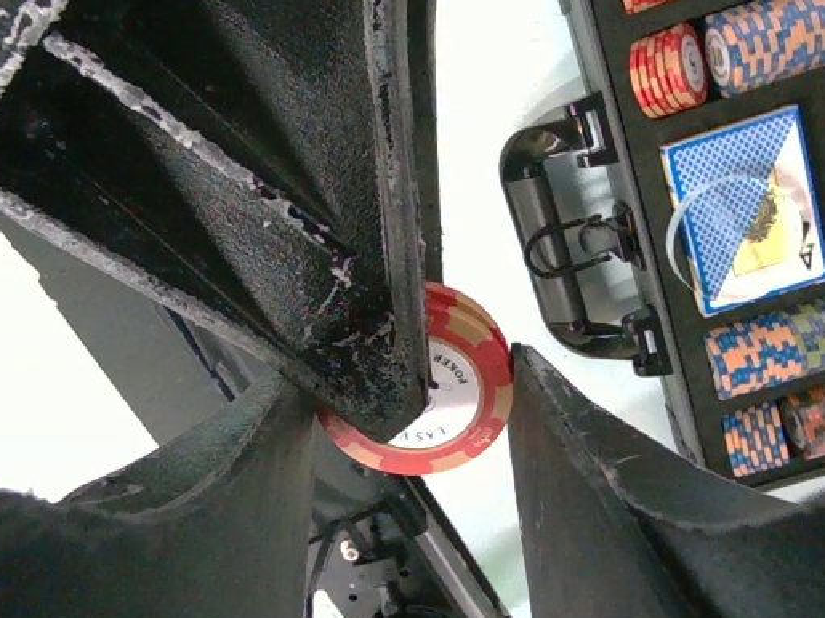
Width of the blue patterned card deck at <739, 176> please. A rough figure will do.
I'd estimate 7 centimetres.

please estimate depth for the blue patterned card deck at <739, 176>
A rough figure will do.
About 33 centimetres.

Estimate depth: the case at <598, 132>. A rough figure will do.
Close to 34 centimetres.

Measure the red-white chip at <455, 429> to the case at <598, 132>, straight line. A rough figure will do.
24 centimetres or so.

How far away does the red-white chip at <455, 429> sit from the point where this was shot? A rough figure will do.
Its depth is about 13 centimetres.

